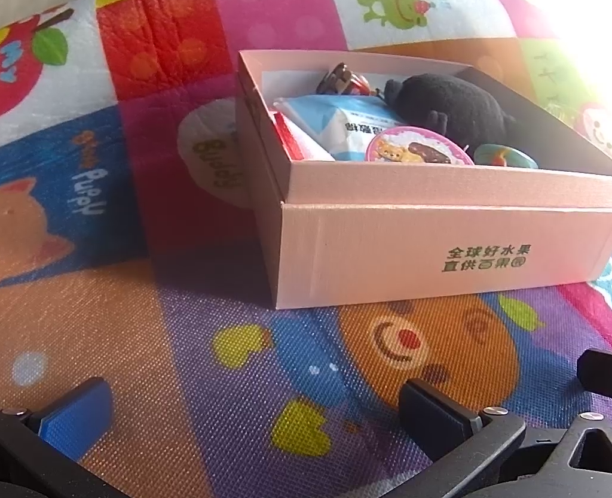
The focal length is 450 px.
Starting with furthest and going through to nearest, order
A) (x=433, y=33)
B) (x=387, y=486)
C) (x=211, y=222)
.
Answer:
(x=433, y=33) → (x=211, y=222) → (x=387, y=486)

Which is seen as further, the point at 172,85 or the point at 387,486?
the point at 172,85

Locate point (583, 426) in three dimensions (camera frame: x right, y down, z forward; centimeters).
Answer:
(6.6, 3.9, 8.4)

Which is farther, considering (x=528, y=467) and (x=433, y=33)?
(x=433, y=33)

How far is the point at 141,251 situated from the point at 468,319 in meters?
0.16

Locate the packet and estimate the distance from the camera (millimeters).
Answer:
[349,127], 236 millimeters

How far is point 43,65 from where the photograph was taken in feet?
1.00

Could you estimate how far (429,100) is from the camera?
10.27 inches

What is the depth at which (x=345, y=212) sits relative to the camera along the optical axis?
6.41 inches

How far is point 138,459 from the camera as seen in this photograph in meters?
0.13

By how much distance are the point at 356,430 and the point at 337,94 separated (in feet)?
0.77

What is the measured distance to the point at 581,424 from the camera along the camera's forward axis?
8.5 cm

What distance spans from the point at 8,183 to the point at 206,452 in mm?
254

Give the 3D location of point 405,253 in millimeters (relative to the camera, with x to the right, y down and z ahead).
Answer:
(41, 2, 180)

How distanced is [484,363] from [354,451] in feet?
0.24

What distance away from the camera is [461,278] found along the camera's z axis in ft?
0.65

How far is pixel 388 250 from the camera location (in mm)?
177

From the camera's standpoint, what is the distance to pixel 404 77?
0.33m
